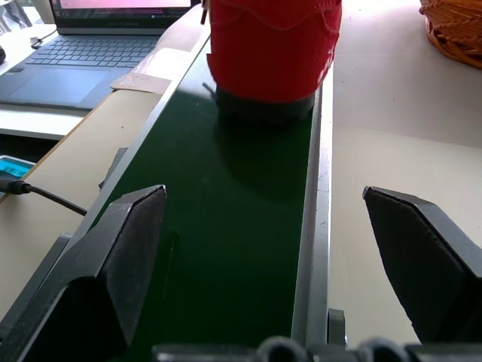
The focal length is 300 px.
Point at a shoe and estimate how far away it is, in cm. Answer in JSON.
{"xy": [273, 50], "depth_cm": 14.0}
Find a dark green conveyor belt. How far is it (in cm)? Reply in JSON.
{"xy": [225, 226], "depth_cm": 12.2}
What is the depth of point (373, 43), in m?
0.344
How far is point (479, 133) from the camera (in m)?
0.244
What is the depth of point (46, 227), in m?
0.198
